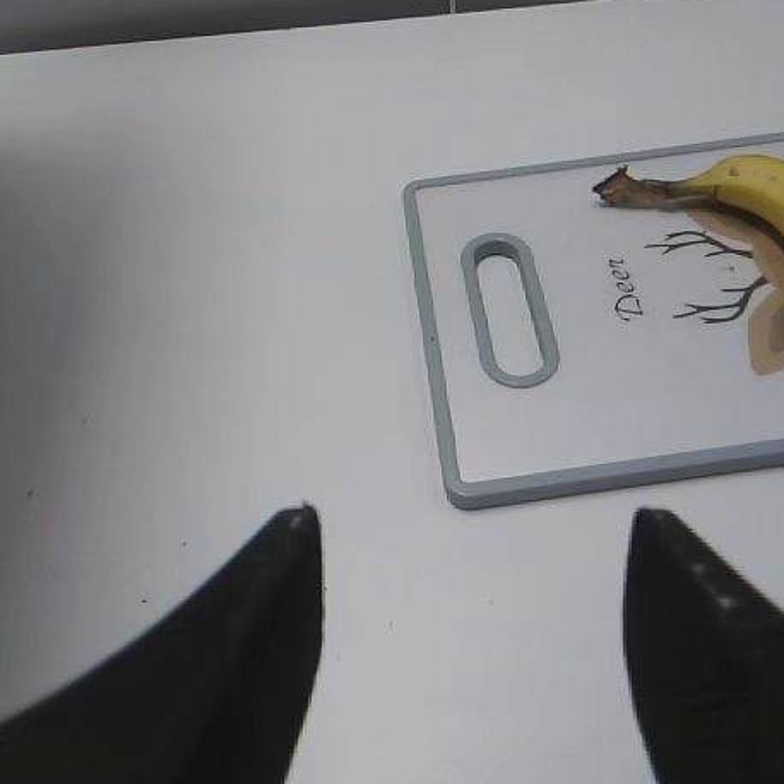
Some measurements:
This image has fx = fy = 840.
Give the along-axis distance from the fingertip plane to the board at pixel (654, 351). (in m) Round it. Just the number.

0.30

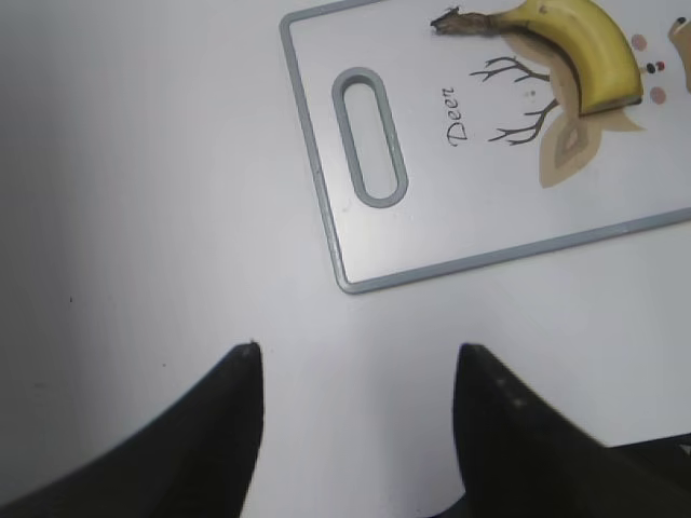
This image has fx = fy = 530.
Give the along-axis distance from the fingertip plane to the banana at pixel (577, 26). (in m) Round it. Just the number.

0.30

